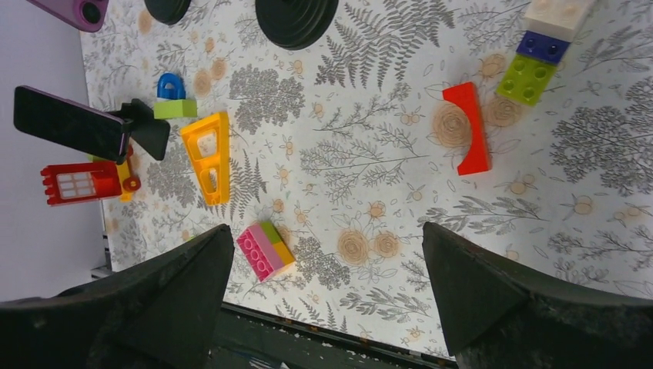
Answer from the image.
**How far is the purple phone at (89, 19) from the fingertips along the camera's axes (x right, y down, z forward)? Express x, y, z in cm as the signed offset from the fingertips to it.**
(-18.2, -14.7, 10.1)

